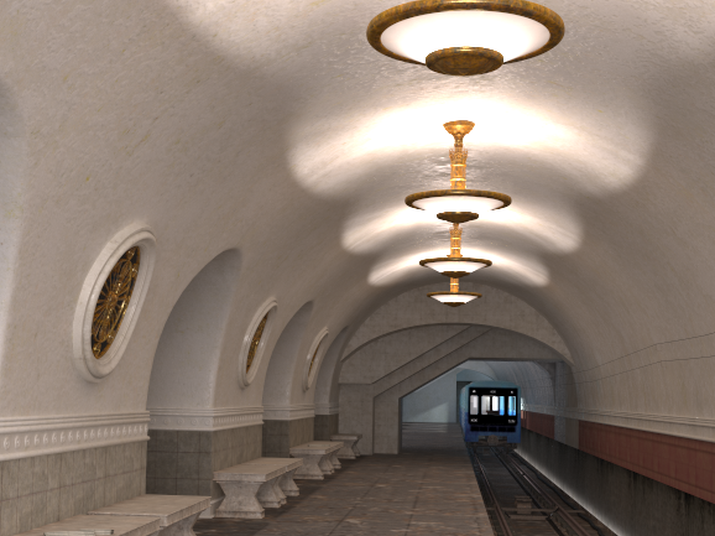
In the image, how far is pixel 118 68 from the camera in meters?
6.12

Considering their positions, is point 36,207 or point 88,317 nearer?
point 36,207

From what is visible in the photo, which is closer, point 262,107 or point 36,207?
point 36,207

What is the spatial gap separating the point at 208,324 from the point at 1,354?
5.84 metres

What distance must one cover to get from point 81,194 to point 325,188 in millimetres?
5156

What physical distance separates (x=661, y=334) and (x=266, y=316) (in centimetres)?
512

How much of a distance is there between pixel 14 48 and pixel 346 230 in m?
9.53

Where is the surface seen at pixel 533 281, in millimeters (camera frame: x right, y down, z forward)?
(3323, 263, 20813)

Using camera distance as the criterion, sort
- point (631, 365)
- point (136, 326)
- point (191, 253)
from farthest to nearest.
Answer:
1. point (631, 365)
2. point (191, 253)
3. point (136, 326)

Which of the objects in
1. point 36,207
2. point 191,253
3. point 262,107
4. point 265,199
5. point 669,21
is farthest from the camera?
point 265,199

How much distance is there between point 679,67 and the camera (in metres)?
7.49

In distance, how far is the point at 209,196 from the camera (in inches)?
358

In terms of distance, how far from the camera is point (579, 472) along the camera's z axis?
25549 mm

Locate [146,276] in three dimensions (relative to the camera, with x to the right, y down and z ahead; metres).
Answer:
(-1.64, 0.07, 8.51)

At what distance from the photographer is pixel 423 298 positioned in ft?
81.4

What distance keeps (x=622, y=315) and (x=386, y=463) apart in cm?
819

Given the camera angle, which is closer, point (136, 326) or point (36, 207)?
point (36, 207)

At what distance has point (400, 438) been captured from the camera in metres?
28.3

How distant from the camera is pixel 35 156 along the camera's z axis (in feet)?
19.5

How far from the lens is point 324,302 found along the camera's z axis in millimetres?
18124

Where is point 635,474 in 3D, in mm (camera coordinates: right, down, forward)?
(4537, 3380, 17925)

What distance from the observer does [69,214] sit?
678 centimetres

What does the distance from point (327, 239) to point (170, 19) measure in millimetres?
8227
